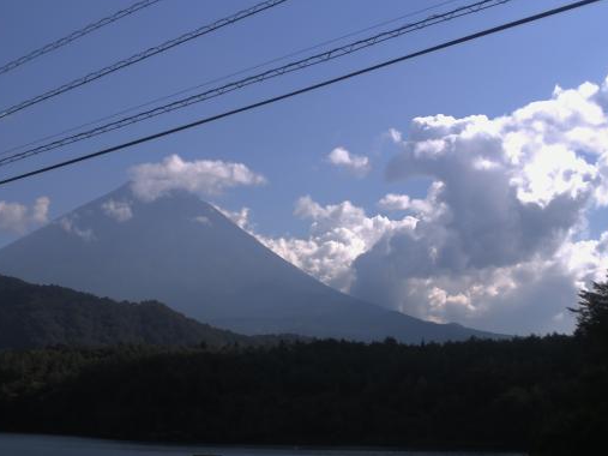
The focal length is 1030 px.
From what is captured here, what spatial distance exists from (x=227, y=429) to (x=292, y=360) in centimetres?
862

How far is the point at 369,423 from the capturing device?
61607 millimetres

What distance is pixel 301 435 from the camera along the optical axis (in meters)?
63.9

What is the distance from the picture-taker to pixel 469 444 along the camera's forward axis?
53.6m

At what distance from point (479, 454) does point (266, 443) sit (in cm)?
1574

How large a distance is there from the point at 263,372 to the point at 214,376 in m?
3.35

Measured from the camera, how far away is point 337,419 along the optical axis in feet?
204

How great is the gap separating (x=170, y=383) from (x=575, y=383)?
5109 centimetres

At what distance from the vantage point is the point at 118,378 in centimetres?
7327

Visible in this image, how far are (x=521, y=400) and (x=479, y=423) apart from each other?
5.35 metres

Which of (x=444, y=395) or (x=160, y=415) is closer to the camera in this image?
(x=444, y=395)

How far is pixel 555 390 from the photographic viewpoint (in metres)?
33.3

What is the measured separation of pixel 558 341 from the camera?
53429 millimetres

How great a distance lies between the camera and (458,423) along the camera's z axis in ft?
179

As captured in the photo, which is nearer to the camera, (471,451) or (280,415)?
(471,451)

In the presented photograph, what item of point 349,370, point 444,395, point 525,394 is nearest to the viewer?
point 525,394

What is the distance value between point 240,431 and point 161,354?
616 inches

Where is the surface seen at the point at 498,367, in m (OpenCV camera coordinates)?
(10.22, 7.35, 54.62)

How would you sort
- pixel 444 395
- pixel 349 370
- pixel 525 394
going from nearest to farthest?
pixel 525 394, pixel 444 395, pixel 349 370

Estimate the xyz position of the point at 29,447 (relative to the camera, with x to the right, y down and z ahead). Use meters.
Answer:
(-15.26, 12.16, 56.95)

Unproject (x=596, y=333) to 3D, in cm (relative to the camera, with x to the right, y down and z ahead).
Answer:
(669, 240, 2377)

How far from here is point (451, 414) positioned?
183 feet

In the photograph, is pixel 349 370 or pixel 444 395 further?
pixel 349 370
